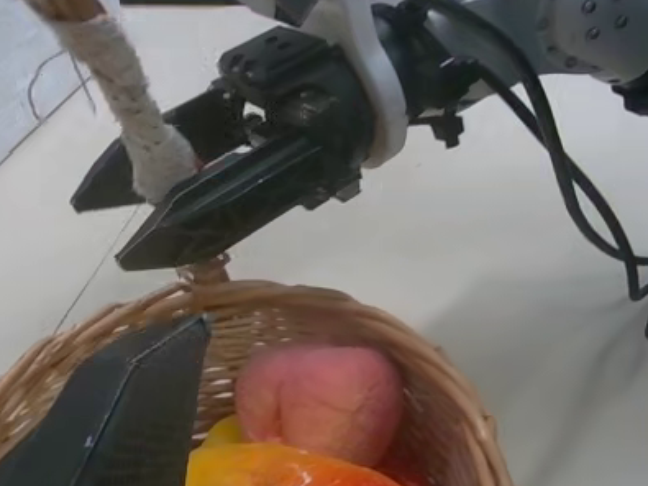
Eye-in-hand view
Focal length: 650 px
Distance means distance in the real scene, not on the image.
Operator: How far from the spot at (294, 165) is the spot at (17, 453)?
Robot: The vector from the spot at (17, 453) to the spot at (294, 165) has a length of 0.170m.
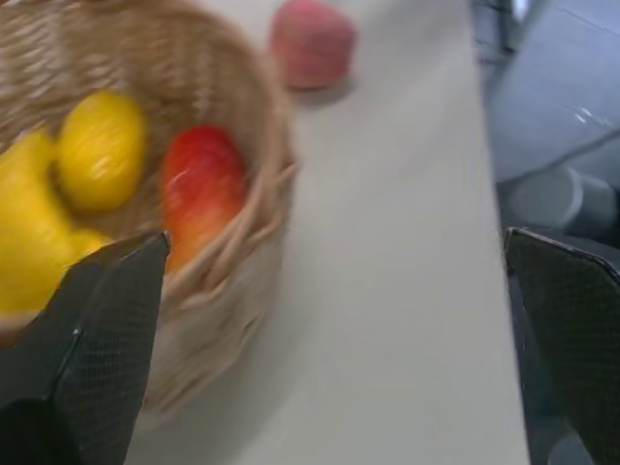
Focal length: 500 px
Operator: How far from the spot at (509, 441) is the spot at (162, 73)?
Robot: The vector from the spot at (162, 73) to the spot at (509, 441) has a length of 0.264m.
